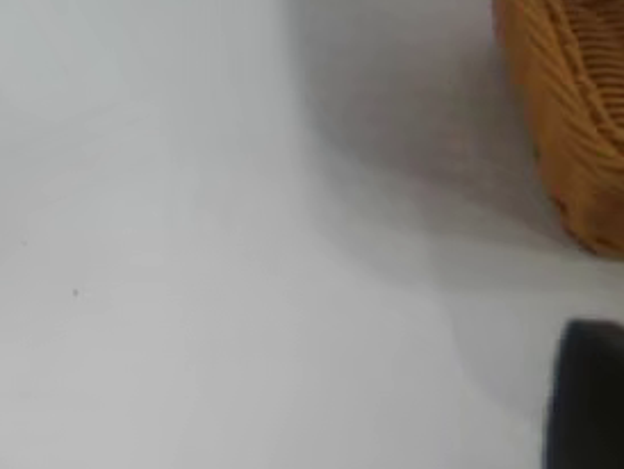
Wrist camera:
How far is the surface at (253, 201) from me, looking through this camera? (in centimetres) approximately 45.2 cm
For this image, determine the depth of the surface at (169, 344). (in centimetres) approximately 40.8 cm
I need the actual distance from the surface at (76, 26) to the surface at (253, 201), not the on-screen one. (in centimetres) approximately 11.9 cm
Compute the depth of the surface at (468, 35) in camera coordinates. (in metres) approximately 0.528 m
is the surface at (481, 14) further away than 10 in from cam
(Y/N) Y
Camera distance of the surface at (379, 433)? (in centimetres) approximately 40.2 cm
